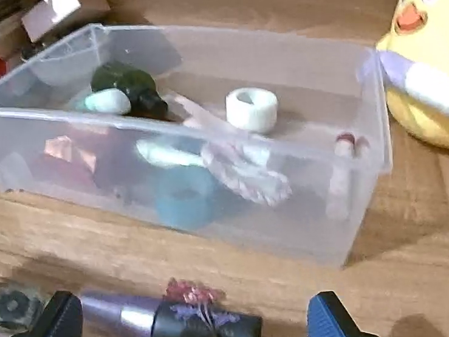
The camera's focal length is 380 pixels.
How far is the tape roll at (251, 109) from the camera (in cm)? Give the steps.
True span ≈ 4.1 cm
Edge pixels: (225, 103), (277, 114)
Span in pixels = √((277 - 225)² + (114 - 103)²) = 53 px
Distance from the camera = focal length · true span / span in pixels = 380 · 4.1 / 53 = 29.4 cm
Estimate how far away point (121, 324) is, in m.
0.162
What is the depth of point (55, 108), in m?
0.302
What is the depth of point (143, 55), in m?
0.323
